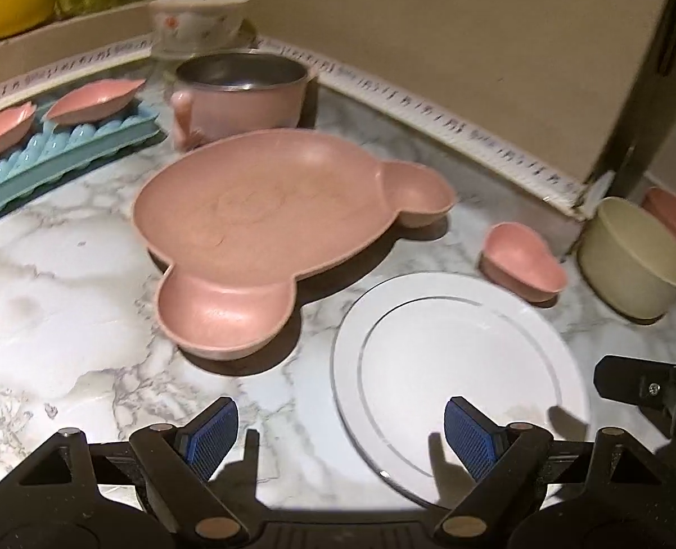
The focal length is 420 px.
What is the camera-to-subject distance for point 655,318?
0.314 m

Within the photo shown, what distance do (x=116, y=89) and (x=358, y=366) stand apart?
0.359 metres

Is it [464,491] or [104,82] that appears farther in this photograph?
[104,82]

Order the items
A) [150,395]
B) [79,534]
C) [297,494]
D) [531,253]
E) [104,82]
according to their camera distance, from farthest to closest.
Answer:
[104,82] > [531,253] > [150,395] > [297,494] > [79,534]

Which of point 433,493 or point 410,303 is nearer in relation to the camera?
point 433,493

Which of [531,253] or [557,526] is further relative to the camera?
[531,253]

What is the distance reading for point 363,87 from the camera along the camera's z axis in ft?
1.268

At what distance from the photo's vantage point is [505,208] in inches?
13.20

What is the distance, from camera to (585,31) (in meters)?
0.230

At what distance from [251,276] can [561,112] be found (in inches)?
10.30

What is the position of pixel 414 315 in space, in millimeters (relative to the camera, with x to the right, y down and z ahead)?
(48, 26, 264)

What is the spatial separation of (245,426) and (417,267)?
0.560 ft

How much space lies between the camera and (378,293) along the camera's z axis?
264 mm

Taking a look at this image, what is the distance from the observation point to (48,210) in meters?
0.291

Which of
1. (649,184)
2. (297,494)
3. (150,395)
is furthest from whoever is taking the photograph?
(649,184)

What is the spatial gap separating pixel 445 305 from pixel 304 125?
0.870ft

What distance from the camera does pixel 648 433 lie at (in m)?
0.224

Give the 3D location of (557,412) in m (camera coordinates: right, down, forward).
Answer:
(0.136, 0.084, 0.226)

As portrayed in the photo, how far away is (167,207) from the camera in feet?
0.928

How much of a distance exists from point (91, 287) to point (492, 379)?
0.262m

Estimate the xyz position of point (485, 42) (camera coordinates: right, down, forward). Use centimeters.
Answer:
(11.7, -19.0, 28.9)

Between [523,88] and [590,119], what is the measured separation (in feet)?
0.193

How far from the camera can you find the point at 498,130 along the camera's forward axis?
1.059 ft
